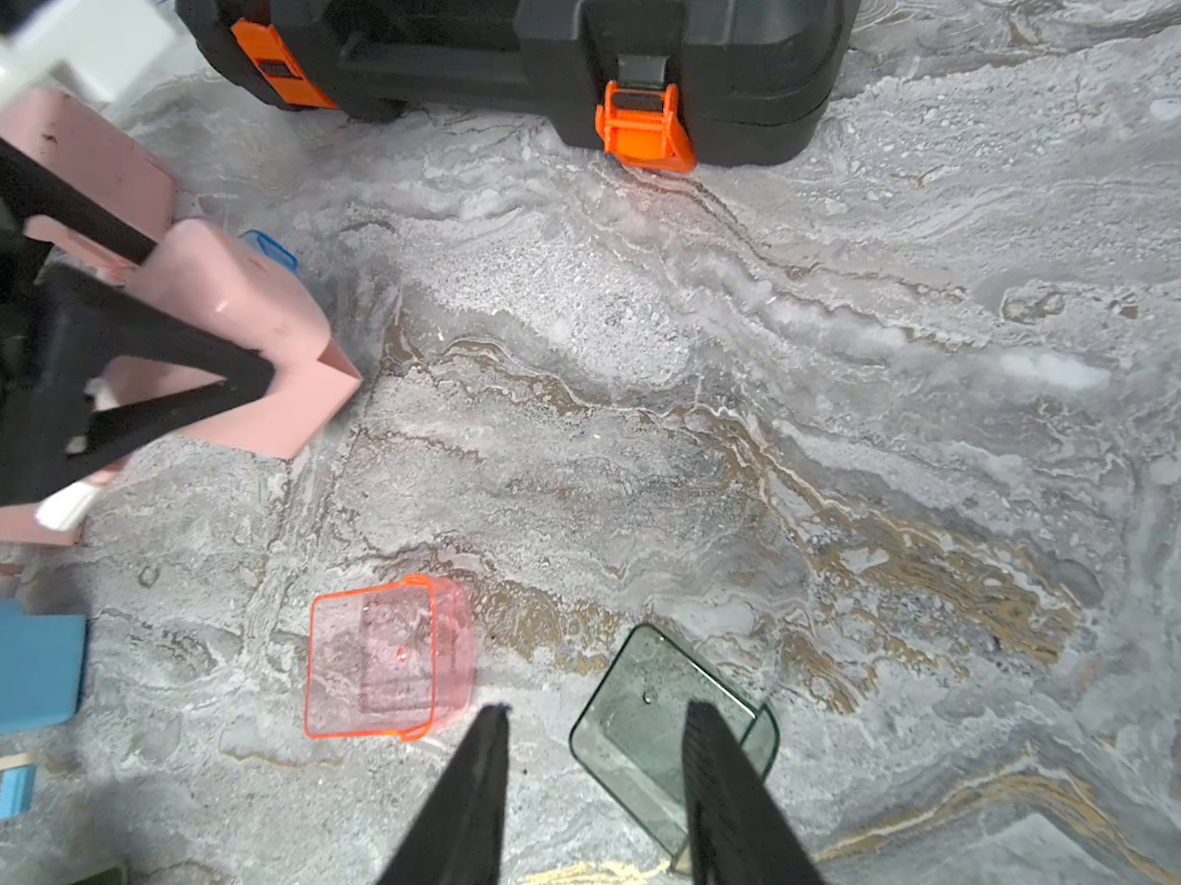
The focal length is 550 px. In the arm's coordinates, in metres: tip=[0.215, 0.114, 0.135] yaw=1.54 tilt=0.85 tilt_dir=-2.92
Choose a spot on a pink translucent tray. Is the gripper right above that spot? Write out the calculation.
Pink translucent tray: pixel (391, 663)
Where the gripper would land: (696, 685)
Error right in the image ≈ -0.134 m
Error up in the image ≈ 0.005 m
Image right, in the arm's axes = (cos(yaw), sin(yaw)) = (cos(1.54), sin(1.54)) = (0.031, 1.000)
Image up, in the arm's axes = (-sin(yaw), cos(yaw)) = (-1.000, 0.031)
Move = error right × image right + error up × image up = -0.134 × (0.031, 1.000) + 0.005 × (-1.000, 0.031) = (-0.009, -0.134) m
Target = tip + move = (0.215, 0.114) + (-0.009, -0.134) = (0.206, -0.020) m
Distance to move = √((-0.009)² + (-0.134)²) = 0.134 m
Lined up (within 0.02 m)? 0.134 ≥ 0.02, so no
